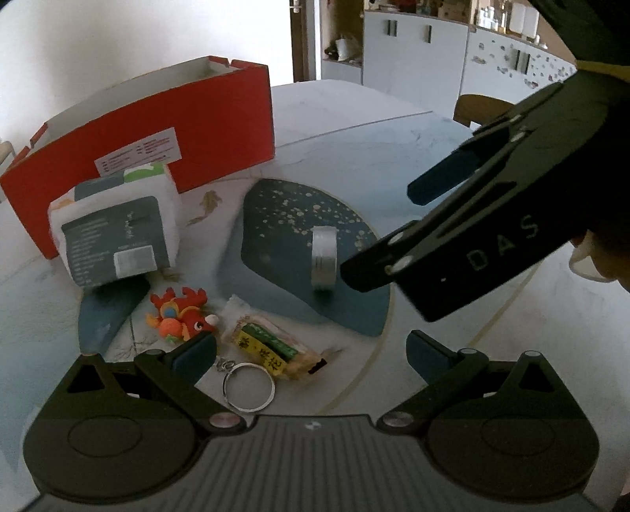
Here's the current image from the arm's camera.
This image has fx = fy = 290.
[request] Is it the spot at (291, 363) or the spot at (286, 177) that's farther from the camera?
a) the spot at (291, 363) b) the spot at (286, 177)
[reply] b
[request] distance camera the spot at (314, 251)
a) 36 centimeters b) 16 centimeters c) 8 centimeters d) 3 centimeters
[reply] b
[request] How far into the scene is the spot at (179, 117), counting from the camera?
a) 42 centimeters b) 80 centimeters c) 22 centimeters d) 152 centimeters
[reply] c
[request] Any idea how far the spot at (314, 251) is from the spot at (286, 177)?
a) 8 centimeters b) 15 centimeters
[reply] b
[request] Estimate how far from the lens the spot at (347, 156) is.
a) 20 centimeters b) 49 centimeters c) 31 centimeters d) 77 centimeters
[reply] c
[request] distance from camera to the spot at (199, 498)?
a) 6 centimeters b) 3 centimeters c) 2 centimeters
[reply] b
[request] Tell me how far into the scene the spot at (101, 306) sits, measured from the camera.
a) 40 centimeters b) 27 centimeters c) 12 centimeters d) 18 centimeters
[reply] d
